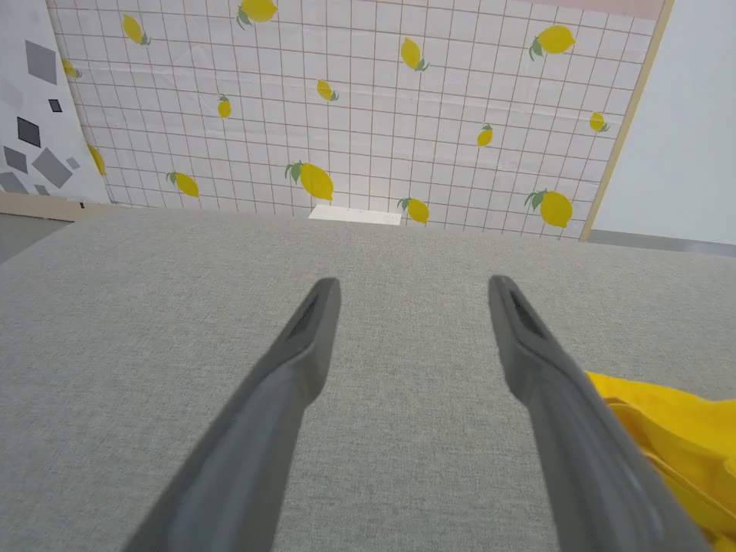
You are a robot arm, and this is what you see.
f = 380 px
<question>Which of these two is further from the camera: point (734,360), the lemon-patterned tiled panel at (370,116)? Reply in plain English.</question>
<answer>The farther one is the lemon-patterned tiled panel at (370,116).</answer>
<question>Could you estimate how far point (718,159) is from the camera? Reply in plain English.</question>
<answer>About 900 millimetres.</answer>
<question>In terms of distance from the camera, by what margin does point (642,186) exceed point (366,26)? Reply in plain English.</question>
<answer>My estimate is 252 millimetres.</answer>
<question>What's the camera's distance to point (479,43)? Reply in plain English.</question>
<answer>I'd say 710 millimetres.</answer>
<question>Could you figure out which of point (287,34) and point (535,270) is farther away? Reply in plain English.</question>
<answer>Point (287,34) is more distant.</answer>
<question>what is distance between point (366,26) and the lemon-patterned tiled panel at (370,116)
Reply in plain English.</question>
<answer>Just about 173 millimetres.</answer>
